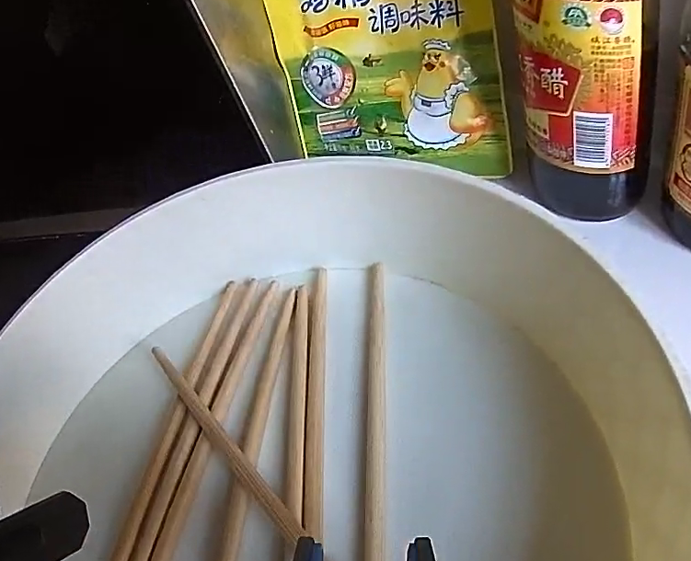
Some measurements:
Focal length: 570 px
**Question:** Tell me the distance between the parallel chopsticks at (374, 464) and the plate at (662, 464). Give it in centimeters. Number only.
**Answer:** 9.9

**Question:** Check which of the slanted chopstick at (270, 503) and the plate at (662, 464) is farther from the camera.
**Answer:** slanted chopstick

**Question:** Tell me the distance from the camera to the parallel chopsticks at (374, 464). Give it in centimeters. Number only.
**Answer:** 18.9

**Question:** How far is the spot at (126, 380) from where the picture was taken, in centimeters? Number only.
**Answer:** 25.7

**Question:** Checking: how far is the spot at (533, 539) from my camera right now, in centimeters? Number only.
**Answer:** 16.0

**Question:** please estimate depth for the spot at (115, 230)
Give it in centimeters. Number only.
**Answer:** 24.0

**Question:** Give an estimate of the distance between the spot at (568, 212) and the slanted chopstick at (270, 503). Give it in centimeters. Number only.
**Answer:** 20.4

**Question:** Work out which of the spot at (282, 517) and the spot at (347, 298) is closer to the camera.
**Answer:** spot at (282, 517)

